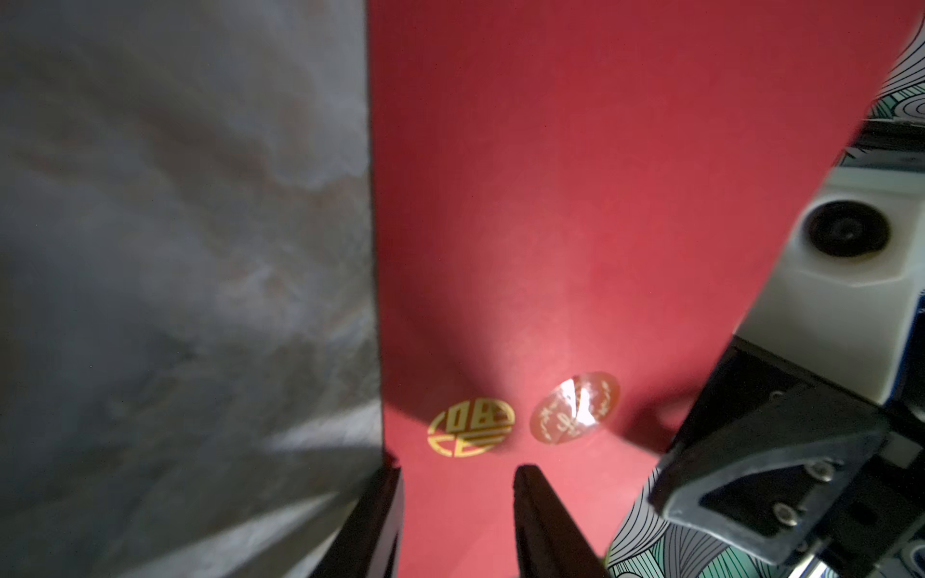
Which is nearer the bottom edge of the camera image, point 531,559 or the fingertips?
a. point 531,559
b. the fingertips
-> a
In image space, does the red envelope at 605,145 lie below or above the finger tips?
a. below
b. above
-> b
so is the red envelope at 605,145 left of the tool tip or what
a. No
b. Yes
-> a
